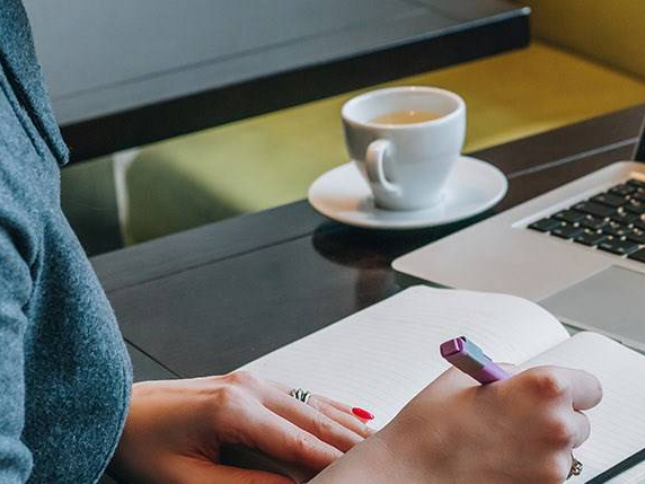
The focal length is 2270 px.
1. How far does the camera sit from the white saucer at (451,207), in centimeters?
148.8
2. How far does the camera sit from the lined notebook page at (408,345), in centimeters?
126.5
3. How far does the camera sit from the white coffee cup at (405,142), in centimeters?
144.5
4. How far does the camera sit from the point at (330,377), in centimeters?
124.4
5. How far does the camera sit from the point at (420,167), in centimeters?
145.9
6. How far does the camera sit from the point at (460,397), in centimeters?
109.4
